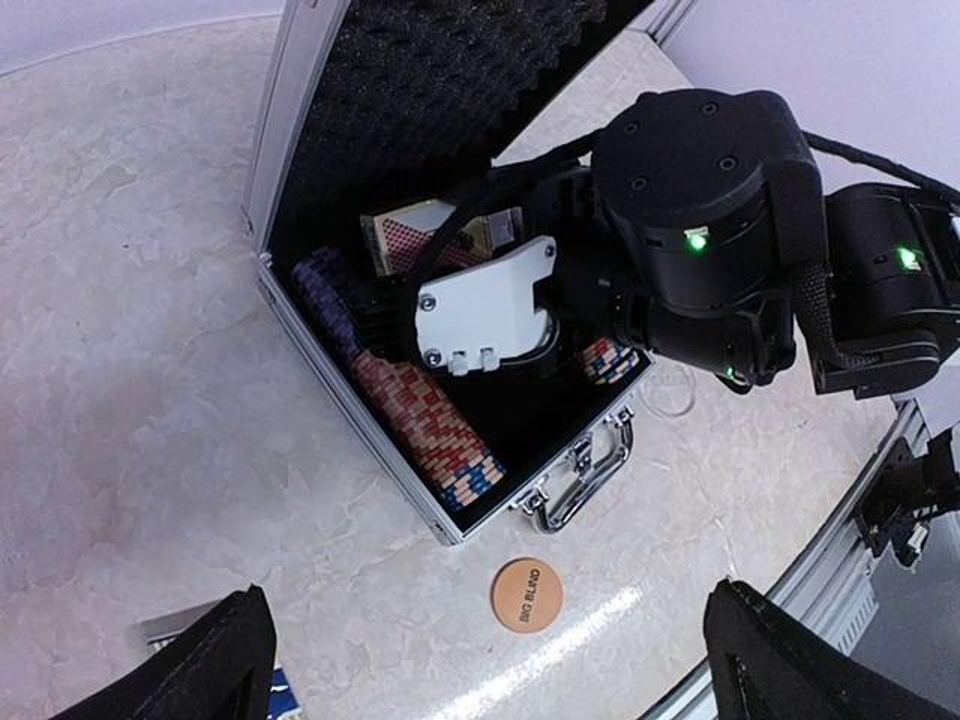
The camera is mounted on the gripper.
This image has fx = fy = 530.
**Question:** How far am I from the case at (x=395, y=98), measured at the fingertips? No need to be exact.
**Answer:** 24 centimeters

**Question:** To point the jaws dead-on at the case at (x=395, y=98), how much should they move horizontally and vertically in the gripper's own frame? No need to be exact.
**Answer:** left by 4 centimeters; up by 10 centimeters

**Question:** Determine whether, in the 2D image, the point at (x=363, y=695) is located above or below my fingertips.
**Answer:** below

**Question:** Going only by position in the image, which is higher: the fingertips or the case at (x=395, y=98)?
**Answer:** the case at (x=395, y=98)

